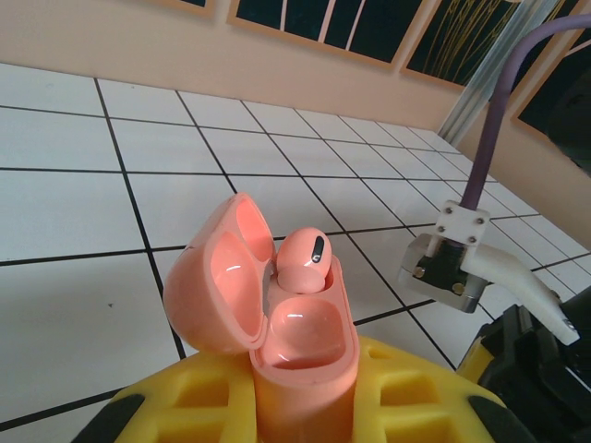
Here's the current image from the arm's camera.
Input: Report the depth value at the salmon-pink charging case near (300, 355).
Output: about 2.8 in
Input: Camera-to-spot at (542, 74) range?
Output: about 28.2 in
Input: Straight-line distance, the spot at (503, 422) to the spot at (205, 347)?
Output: about 2.0 in
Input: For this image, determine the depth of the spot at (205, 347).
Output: about 2.6 in
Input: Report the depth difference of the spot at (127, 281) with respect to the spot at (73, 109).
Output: about -5.2 in
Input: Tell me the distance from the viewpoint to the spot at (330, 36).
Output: about 22.1 in
